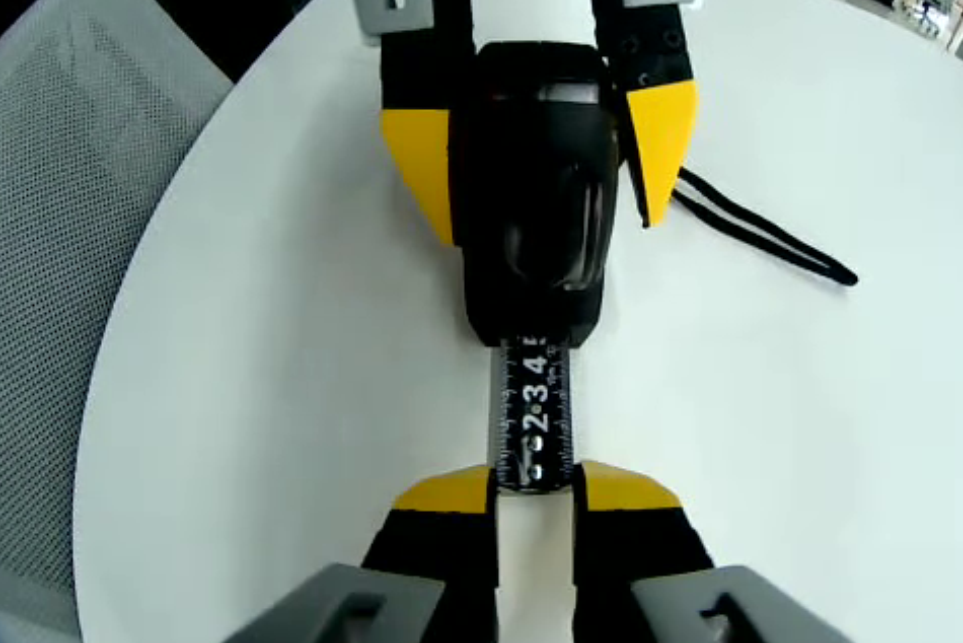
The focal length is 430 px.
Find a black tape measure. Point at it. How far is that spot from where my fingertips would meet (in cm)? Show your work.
Where the fingertips would meet: pixel (552, 461), depth ≈ 12.5 cm
Black tape measure: pixel (530, 433), depth ≈ 11.9 cm
Ahead = object depth - fingertip depth = 11.9 - 12.5 = -0.6 cm
Right of the fingertips ≈ -0.7 cm
Down from the fingertips ≈ -1.3 cm
Distance = √(ahead² + right² + down²) = √((-0.6)² + (-0.7)² + (-1.3)²) = 1.6 cm
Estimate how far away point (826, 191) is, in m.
0.20
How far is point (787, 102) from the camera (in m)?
0.25
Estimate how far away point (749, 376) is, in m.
0.15
